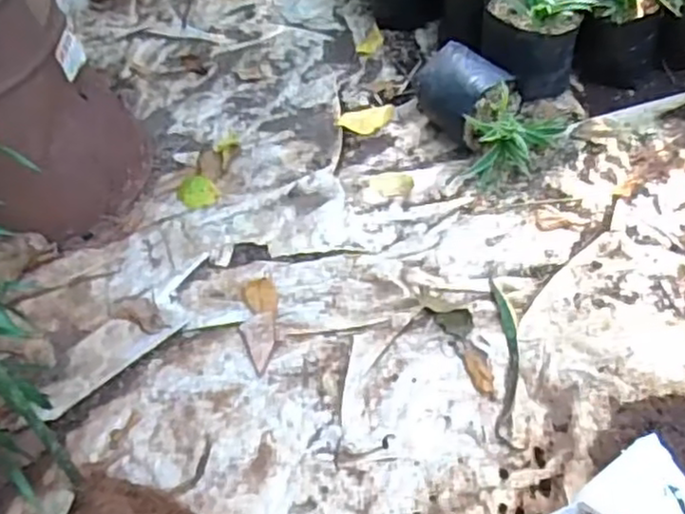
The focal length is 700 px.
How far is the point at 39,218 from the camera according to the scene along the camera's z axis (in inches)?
40.09

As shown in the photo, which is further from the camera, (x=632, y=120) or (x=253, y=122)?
(x=253, y=122)

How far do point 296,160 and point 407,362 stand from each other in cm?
37.6

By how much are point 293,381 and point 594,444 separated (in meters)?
0.34

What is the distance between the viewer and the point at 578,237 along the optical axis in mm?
888

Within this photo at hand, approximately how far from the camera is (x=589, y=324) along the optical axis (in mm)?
795

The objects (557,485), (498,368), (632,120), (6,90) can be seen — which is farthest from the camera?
(632,120)

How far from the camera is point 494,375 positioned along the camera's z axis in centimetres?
78.8

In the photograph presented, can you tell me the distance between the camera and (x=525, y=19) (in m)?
0.97

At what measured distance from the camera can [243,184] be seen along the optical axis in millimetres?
1043

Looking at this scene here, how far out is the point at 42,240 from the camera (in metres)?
1.04

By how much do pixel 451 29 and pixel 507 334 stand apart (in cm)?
55.7

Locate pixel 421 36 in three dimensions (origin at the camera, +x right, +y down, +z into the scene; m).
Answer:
(0.137, -0.378, 1.202)

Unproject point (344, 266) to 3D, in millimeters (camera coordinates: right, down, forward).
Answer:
(5, 12, 906)

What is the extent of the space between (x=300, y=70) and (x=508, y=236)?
0.49m

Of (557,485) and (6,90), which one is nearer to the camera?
(557,485)

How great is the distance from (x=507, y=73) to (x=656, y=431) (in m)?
0.54

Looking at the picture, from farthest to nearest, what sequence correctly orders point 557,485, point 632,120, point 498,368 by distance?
point 632,120 → point 498,368 → point 557,485

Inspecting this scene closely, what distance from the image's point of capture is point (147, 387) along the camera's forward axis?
2.842 ft

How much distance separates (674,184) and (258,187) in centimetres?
57.9

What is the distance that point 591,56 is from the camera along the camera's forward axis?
104.0cm

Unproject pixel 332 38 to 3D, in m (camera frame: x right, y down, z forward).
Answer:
(-0.013, -0.374, 1.224)

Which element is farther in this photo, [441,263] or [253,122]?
[253,122]
